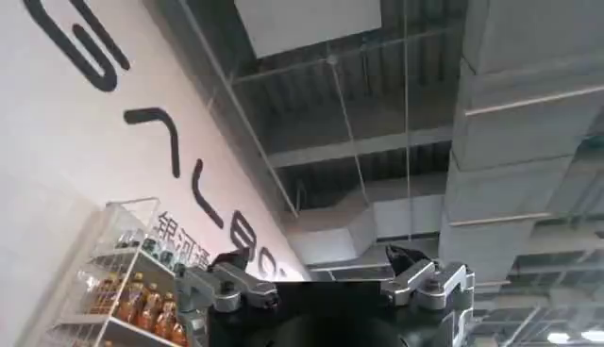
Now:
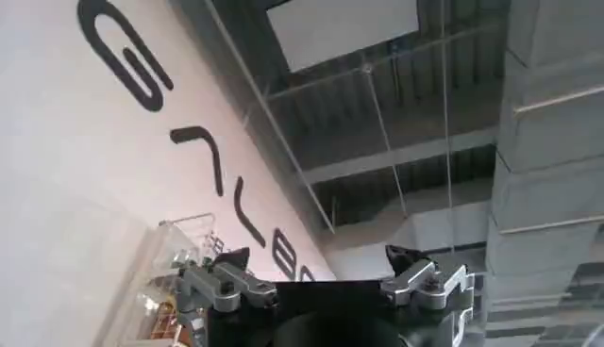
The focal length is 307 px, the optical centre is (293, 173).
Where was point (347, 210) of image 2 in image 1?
[311, 195]
